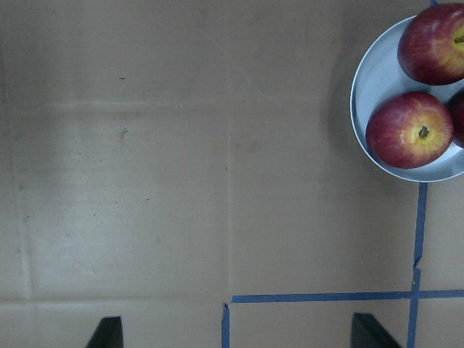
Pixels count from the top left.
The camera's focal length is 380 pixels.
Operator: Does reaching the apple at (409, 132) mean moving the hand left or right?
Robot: Right
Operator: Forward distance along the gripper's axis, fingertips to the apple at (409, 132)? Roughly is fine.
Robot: 22 cm
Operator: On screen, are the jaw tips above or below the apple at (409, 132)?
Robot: Below
